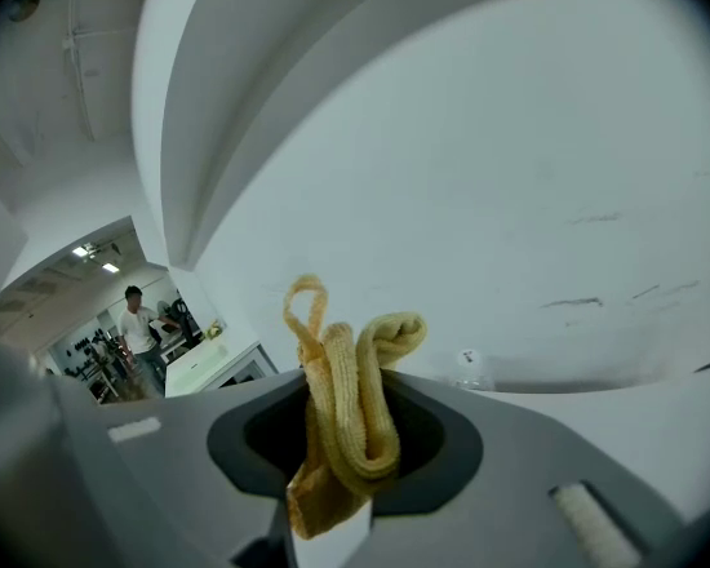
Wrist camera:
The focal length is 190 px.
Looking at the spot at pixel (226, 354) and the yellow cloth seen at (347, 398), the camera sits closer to the yellow cloth seen at (347, 398).
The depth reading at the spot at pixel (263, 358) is 104 cm.
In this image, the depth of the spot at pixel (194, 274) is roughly 158 cm.
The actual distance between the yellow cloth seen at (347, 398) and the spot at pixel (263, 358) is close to 116 cm.
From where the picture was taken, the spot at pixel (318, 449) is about 8 cm away.
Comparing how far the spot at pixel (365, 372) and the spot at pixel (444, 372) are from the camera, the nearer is the spot at pixel (365, 372).
